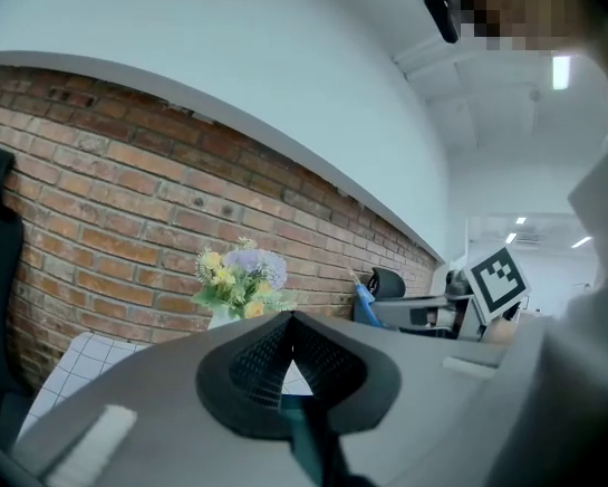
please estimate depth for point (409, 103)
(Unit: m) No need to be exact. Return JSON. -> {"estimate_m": 0.95}
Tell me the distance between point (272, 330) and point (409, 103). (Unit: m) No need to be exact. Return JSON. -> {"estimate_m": 1.67}
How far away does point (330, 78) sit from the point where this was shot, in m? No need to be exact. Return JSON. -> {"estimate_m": 0.45}
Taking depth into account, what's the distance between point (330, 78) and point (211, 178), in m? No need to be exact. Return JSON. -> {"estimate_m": 0.56}
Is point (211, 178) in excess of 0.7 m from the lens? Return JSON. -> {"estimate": false}
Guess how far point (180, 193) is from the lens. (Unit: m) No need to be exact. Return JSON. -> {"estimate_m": 0.36}
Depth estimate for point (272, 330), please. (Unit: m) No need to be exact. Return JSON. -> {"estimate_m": 0.09}
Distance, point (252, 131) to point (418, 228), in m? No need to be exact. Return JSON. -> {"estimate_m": 1.10}
